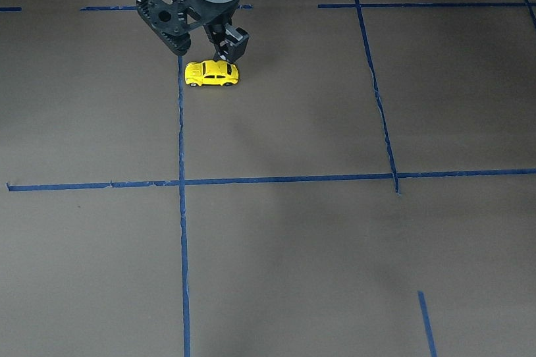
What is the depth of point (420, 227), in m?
0.815
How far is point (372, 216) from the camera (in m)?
0.819
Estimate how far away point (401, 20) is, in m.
1.010
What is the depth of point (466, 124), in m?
0.912
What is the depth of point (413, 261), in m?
0.792
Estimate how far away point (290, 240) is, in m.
0.800
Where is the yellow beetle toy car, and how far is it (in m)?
(204, 72), 0.897 m
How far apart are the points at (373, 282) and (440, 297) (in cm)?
11.3
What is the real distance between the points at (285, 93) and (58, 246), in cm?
51.2
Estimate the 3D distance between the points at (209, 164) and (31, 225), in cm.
32.8
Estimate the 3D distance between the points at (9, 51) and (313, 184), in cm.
66.1
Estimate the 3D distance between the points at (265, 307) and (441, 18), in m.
0.735
